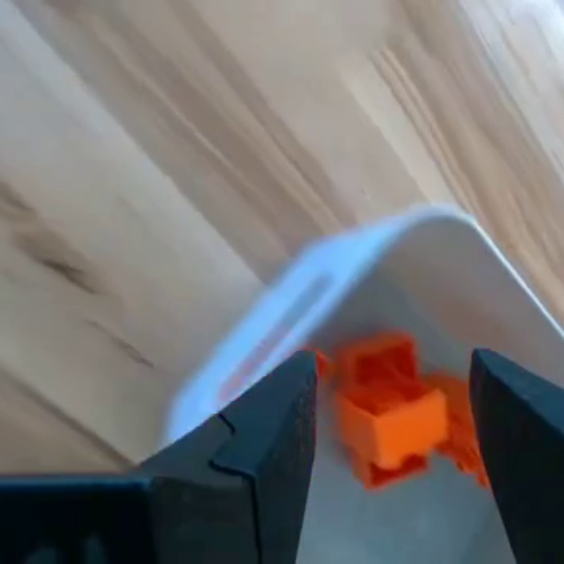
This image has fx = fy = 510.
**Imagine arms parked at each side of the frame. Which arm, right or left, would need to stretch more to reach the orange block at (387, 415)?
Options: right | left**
left

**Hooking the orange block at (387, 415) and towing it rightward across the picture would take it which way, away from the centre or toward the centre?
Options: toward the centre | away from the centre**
away from the centre

